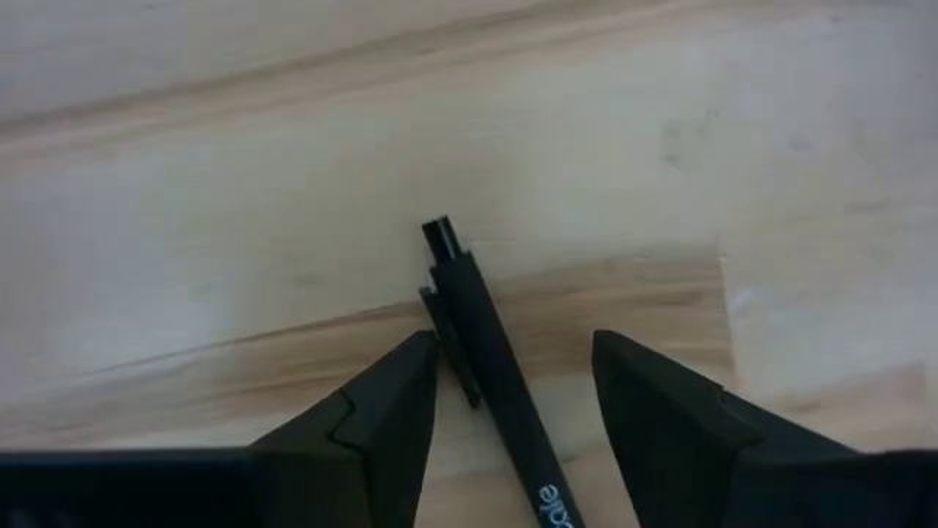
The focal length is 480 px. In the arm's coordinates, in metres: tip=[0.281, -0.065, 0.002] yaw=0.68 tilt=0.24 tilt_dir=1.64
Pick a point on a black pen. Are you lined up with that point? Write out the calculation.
Black pen: pixel (482, 352)
Spot straight below the gripper: (513, 345)
Offset right in the image ≈ -0.007 m
Offset up in the image ≈ -0.001 m
Image right, in the arm's axes = (cos(yaw), sin(yaw)) = (cos(0.68), sin(0.68)) = (0.778, 0.629)
Image up, in the arm's axes = (-sin(yaw), cos(yaw)) = (-0.629, 0.778)
Move = offset right · image right + offset up · image up = -0.007 · (0.778, 0.629) + (-0.001) · (-0.629, 0.778) = (-0.005, -0.005) m
New position = tip + move = (0.281, -0.065) + (-0.005, -0.005) = (0.276, -0.070) m
Length of the move = √((-0.005)² + (-0.005)²) = 0.007 m
Lined up (within 0.02 m)? 0.007 < 0.02, so yes
